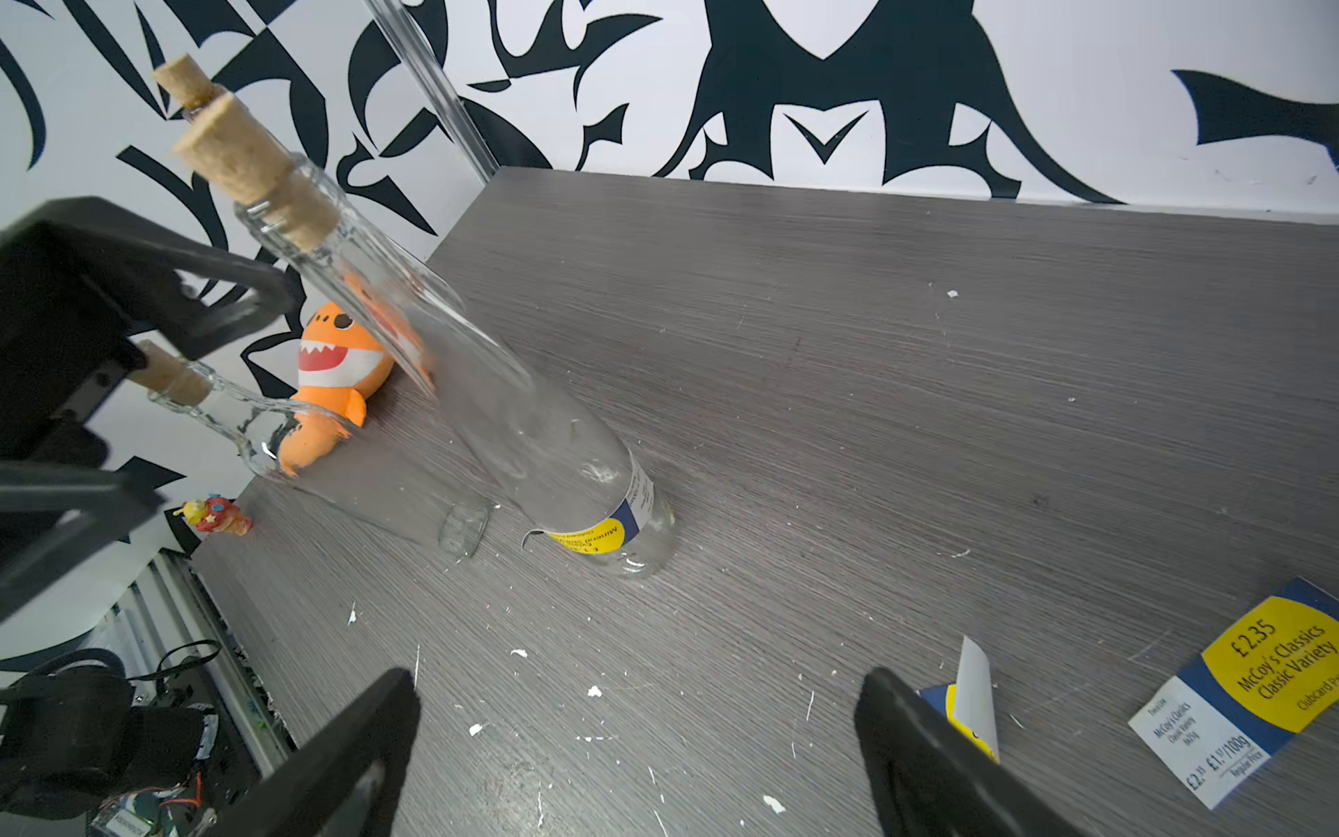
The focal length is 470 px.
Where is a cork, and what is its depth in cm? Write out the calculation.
Location: (230, 149)
Edges: (239, 202), (285, 148)
Size in pixels = √((285 - 239)² + (202 - 148)²) = 71 px
Actual size ≈ 1.9 cm
Depth = focal length × actual size / size in pixels = 470 × 1.9 / 71 = 12.6 cm
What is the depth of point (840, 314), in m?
0.430
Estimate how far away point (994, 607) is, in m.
0.287
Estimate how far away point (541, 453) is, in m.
0.231
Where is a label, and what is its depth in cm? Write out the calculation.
Location: (616, 530)
Edges: (572, 551), (649, 478)
Size in pixels = √((649 - 572)² + (551 - 478)²) = 106 px
Actual size ≈ 6.5 cm
Depth = focal length × actual size / size in pixels = 470 × 6.5 / 106 = 28.8 cm
